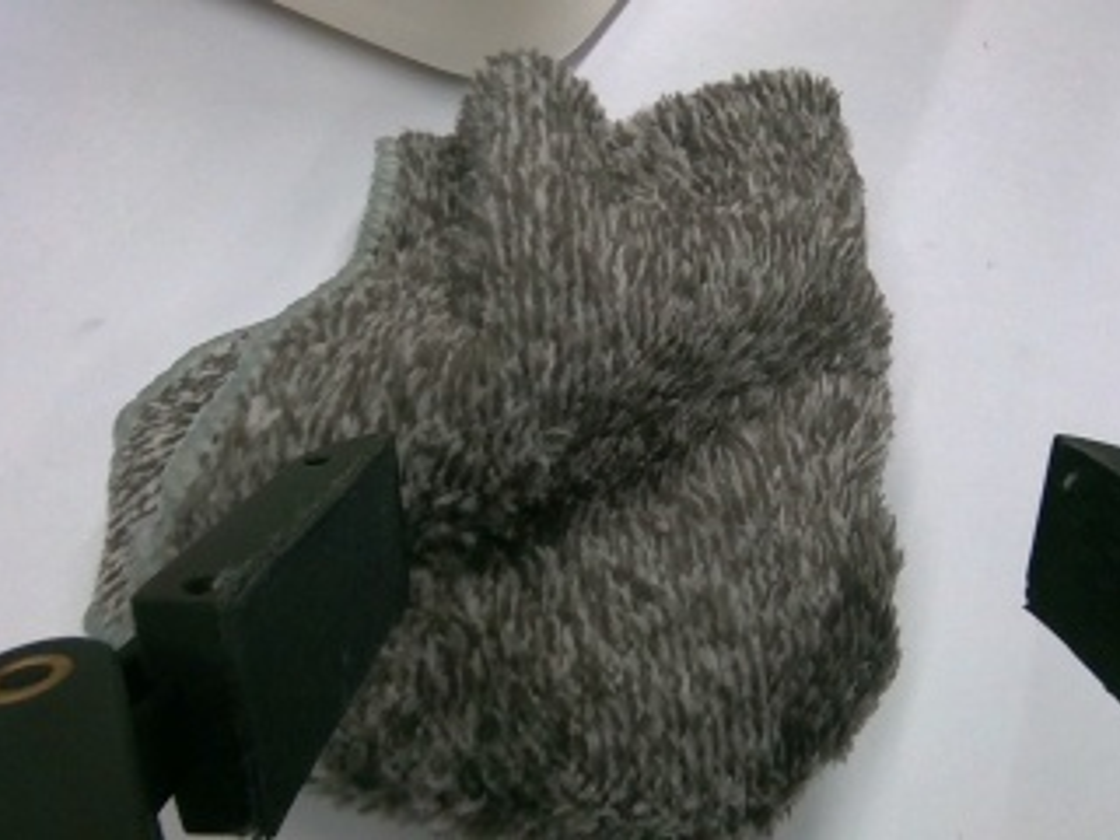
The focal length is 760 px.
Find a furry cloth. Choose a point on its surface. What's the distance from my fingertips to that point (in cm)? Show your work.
Where the fingertips would meet: at (716, 471), depth ≈ 11.4 cm
Furry cloth: at (596, 316), depth ≈ 11.7 cm
Forward = object depth − fingertip depth = 11.7 − 11.4 = 0.3 cm
Right of the fingertips ≈ -1.8 cm
Down from the fingertips ≈ -2.4 cm
Distance = √(forward² + right² + down²) = √(0.3² + (-1.8)² + (-2.4)²) = 3.0 cm
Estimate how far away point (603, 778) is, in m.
0.109
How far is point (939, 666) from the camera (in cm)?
15.7
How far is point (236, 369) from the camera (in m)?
0.120
